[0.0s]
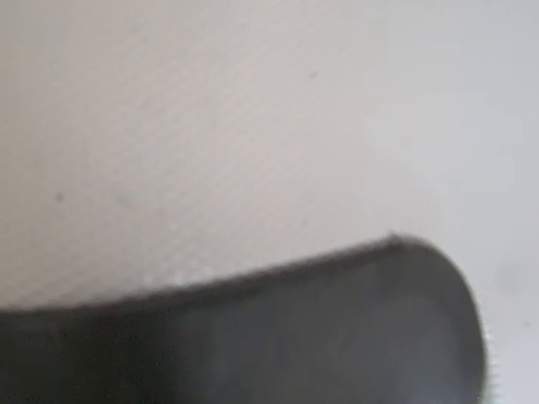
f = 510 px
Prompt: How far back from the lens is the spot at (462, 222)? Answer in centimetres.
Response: The distance from the camera to the spot at (462, 222) is 8.0cm.

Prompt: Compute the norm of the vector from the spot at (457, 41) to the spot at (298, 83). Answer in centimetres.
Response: The spot at (457, 41) and the spot at (298, 83) sit about 3.1cm from each other.

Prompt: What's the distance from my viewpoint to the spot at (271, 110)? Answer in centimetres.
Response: The spot at (271, 110) has a depth from the camera of 6.0cm.

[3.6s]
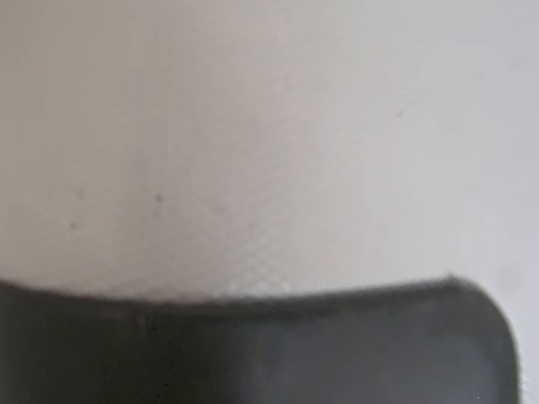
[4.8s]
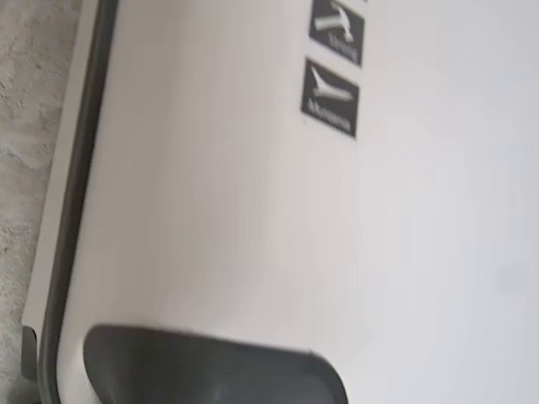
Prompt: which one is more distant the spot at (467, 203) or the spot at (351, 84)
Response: Between the spot at (467, 203) and the spot at (351, 84), the one lying at greater depth is the spot at (467, 203).

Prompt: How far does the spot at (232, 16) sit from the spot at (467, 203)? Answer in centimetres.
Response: The distance separating the spot at (467, 203) and the spot at (232, 16) is roughly 12.4cm.

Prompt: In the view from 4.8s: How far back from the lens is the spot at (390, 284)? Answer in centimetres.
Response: The camera depth at the spot at (390, 284) is 20.0cm.

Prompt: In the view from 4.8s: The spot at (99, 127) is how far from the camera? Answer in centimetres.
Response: Relative to the camera, the spot at (99, 127) sits at a depth of 18.8cm.

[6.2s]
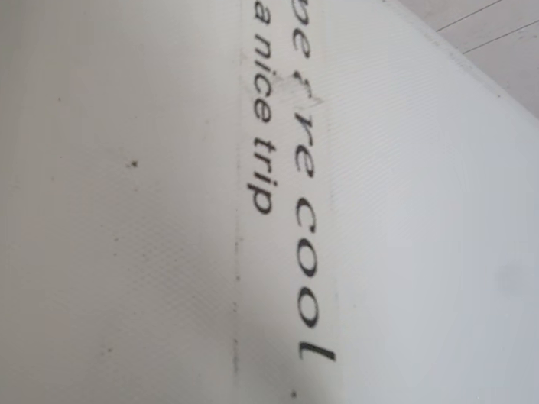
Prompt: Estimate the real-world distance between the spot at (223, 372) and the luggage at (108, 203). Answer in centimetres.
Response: Measured point to point, the spot at (223, 372) and the luggage at (108, 203) are 3.6cm apart.

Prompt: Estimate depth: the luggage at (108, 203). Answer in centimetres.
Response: The photo places the luggage at (108, 203) at a depth of 9.4cm.

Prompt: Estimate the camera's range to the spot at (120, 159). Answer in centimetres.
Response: From where the picture was taken, the spot at (120, 159) is about 9.7cm away.

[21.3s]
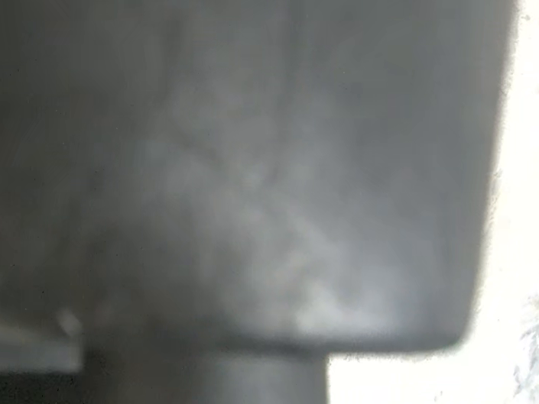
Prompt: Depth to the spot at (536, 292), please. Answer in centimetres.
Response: Seen from the camera, the spot at (536, 292) lies at a depth of 43.8cm.

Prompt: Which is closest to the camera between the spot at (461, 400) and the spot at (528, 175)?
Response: For the spot at (461, 400) versus the spot at (528, 175), closer to the camera is the spot at (461, 400).

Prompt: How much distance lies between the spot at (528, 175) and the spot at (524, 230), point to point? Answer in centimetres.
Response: The 3D distance between the spot at (528, 175) and the spot at (524, 230) comes to 3.9cm.

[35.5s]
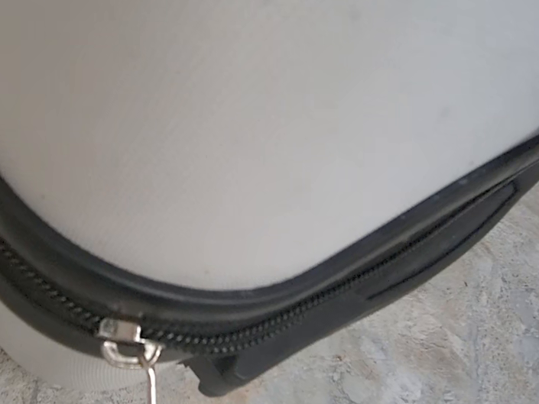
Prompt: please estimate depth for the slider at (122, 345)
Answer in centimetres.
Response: The slider at (122, 345) lies at roughly 8.3cm from the camera.

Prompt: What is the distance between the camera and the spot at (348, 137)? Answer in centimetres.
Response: The depth of the spot at (348, 137) is 7.0cm.

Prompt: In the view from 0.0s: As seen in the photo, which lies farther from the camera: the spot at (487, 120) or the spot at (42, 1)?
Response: Comparing the spot at (487, 120) with the spot at (42, 1), the object at greater depth is the spot at (487, 120).

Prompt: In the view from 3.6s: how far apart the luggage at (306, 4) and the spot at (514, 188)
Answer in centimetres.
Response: The distance from the luggage at (306, 4) to the spot at (514, 188) is 3.7cm.

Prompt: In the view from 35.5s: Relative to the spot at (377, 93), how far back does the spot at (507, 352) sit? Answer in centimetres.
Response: Depth-wise, the spot at (507, 352) exceeds the spot at (377, 93) by 23.5cm.

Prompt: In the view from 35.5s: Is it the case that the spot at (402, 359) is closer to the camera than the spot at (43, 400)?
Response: No

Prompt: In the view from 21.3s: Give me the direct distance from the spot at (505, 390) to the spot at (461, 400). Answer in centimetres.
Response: Measured in 3D, the distance from the spot at (505, 390) to the spot at (461, 400) is 4.4cm.

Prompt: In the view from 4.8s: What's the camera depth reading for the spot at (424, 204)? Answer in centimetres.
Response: From the lens, the spot at (424, 204) is about 21.7cm away.

